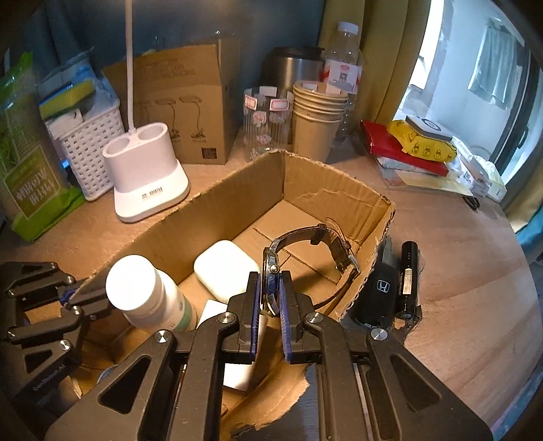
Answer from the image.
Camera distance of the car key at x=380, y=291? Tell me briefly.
I'd estimate 16 cm.
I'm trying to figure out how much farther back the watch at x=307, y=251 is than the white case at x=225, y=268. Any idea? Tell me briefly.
The watch at x=307, y=251 is farther by 4 cm.
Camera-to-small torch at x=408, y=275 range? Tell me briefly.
It's roughly 17 cm from the lens.
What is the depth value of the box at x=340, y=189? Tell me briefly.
It's about 19 cm away.
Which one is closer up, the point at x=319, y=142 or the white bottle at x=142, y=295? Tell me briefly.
The white bottle at x=142, y=295 is closer to the camera.
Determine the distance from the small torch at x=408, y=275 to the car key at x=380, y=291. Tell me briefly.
They're about 4 cm apart.
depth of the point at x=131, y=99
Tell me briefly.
Maybe 17 cm.
